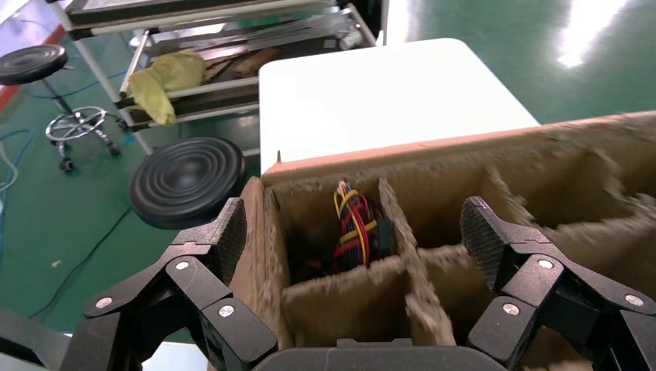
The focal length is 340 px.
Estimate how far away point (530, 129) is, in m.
0.289
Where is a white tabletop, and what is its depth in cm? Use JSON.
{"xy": [386, 100], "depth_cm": 81.1}
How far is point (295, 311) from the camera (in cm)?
23.4
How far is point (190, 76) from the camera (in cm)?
140.2
